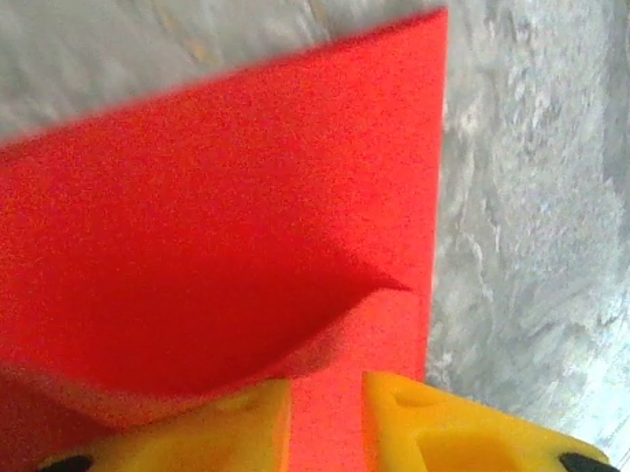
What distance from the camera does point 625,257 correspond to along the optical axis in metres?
0.234

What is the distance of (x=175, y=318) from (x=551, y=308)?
15.4cm

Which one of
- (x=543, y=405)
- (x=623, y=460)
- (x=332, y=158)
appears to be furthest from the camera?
(x=623, y=460)

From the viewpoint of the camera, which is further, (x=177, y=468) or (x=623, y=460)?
(x=623, y=460)

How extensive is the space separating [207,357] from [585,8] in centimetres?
10.8

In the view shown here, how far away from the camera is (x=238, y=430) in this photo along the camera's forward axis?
0.071 metres

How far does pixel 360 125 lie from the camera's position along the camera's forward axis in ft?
0.254

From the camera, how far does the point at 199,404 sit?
0.079 meters

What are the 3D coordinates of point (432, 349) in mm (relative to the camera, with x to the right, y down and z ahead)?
(28, 27, 131)

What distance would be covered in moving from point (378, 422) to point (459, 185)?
54 mm

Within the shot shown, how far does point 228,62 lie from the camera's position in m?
0.060

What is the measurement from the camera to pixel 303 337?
8.9 centimetres

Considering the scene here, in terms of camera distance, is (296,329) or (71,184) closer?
(71,184)

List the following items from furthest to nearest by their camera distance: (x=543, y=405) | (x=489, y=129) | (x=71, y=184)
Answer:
(x=543, y=405) → (x=489, y=129) → (x=71, y=184)

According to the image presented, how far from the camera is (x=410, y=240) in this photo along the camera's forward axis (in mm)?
100

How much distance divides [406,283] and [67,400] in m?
0.064

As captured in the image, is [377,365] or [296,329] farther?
[377,365]

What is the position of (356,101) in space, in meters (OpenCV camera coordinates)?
(0.006, -0.019, 0.075)

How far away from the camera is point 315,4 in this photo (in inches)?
2.57

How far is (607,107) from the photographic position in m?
0.148

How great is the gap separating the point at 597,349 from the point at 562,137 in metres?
0.176

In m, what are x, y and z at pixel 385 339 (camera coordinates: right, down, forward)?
(0.014, 0.020, 0.108)

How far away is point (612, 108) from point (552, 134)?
37mm
